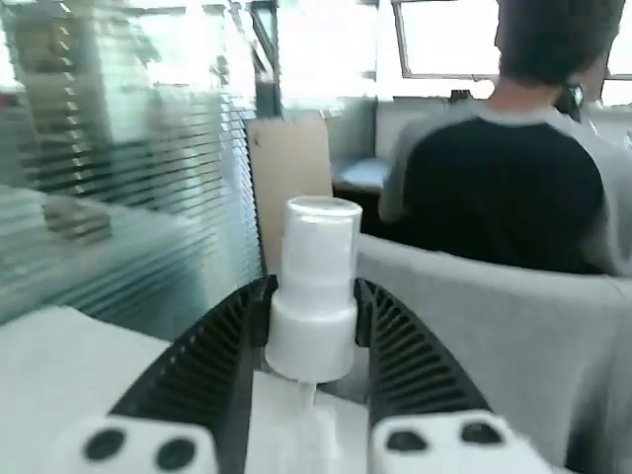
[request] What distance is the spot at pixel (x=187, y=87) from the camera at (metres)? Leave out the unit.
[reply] 1.121
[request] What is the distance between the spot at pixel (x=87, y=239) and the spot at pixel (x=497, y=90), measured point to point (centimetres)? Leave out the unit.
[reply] 81.8
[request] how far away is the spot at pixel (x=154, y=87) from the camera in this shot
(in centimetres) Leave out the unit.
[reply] 103.6
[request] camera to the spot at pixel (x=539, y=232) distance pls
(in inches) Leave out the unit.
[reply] 25.8
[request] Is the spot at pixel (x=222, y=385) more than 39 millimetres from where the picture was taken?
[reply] yes
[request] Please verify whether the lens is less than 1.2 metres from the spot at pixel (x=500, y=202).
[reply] yes
